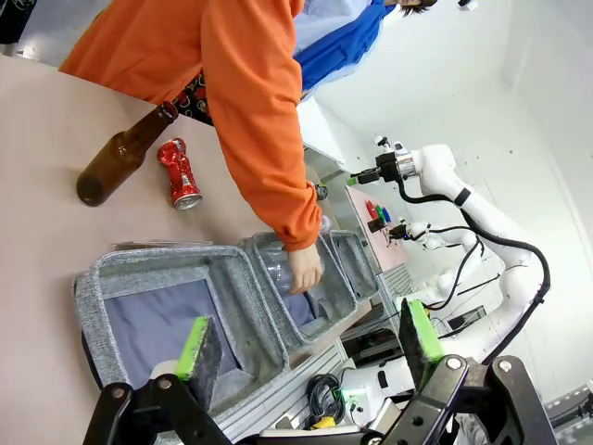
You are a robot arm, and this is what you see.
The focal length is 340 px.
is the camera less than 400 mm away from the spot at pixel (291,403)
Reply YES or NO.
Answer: NO
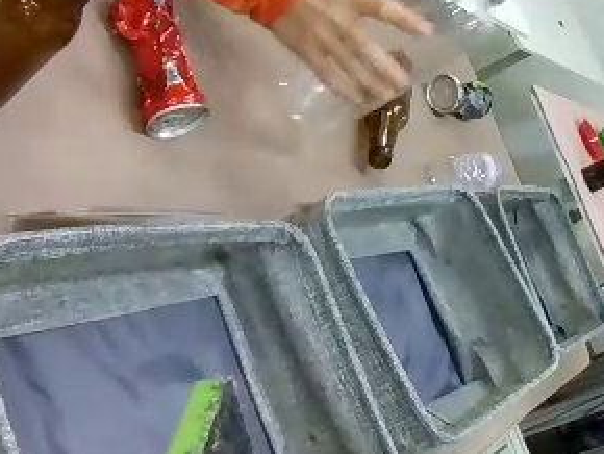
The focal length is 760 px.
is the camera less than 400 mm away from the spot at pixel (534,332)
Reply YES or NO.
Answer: NO
